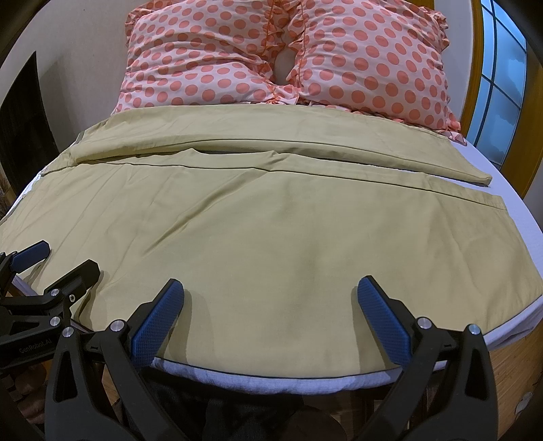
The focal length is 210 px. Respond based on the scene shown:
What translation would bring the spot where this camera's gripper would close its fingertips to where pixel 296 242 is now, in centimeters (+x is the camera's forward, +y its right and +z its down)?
(0.7, 1.5, -2.3)

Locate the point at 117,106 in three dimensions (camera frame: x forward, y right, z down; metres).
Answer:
(0.379, -0.409, -0.306)

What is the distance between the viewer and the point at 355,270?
12.0cm

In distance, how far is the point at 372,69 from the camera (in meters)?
0.29

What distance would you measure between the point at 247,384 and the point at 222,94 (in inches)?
18.20

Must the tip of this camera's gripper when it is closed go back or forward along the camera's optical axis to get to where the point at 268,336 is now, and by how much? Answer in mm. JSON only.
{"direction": "back", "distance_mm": 35}

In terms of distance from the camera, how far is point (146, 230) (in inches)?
5.70

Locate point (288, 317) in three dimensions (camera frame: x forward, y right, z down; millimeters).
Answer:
(101, 9, 50)

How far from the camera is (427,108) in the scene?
30.8cm

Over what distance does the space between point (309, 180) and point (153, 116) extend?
0.38 meters

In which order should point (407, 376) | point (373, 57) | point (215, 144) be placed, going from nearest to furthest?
point (407, 376) < point (215, 144) < point (373, 57)

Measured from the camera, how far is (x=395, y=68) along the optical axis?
278 millimetres

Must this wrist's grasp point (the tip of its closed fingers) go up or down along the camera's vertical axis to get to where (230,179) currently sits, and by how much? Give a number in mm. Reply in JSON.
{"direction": "up", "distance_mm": 75}

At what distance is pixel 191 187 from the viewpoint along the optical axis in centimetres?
18.2

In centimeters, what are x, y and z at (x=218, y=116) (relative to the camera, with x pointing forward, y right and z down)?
(33.2, -9.4, -18.8)

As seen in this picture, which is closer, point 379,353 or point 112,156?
point 379,353

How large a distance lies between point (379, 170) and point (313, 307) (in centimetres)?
17.0

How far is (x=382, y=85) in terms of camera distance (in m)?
0.30

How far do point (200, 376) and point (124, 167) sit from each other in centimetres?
25.9

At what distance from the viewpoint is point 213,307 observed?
10.5 centimetres

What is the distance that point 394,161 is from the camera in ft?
0.70

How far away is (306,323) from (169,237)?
0.11 m

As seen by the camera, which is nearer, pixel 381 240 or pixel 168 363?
pixel 168 363

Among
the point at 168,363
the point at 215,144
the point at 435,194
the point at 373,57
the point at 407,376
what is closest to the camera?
the point at 407,376

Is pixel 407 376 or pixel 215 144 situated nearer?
pixel 407 376

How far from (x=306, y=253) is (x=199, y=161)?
158 millimetres

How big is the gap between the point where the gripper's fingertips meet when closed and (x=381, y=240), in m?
0.08
